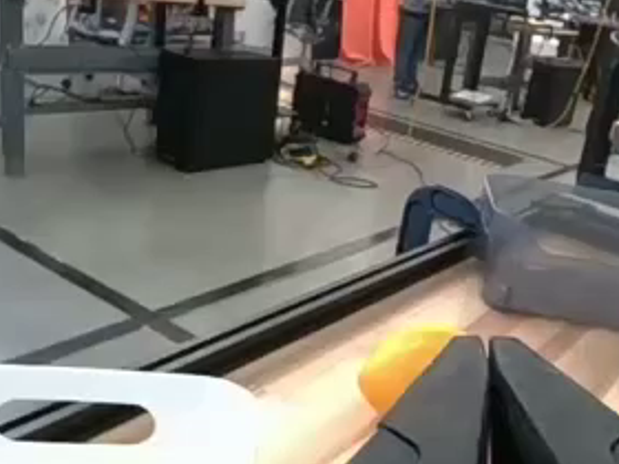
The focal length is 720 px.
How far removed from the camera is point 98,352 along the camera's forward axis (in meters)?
2.108

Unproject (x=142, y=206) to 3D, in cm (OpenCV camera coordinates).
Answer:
(-70.6, -10.9, 327.5)

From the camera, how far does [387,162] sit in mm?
4429

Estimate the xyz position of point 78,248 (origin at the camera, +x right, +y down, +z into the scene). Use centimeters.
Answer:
(-82.5, 6.3, 278.0)

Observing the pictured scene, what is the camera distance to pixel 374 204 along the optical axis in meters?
3.677

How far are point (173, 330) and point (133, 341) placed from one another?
0.134m

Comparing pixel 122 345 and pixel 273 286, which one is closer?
pixel 122 345

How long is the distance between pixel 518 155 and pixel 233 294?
9.775ft

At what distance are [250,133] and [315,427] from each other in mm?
3704

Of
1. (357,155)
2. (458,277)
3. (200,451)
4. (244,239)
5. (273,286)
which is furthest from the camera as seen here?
(357,155)

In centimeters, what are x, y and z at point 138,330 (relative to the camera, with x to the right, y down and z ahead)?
(-50.1, 29.6, 225.1)

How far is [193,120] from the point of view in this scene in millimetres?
3777

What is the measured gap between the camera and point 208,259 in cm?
280.1

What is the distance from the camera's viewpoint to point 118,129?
4.427 metres

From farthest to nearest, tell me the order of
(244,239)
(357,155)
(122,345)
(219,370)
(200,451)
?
(357,155), (244,239), (122,345), (219,370), (200,451)

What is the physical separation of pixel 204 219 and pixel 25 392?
9.675 ft

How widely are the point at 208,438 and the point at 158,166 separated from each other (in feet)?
12.083

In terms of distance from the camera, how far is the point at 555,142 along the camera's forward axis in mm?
5354

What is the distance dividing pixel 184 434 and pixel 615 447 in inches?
9.45

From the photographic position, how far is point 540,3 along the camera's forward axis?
17.548ft

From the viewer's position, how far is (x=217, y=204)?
3.420 meters

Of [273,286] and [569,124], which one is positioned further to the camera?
[569,124]
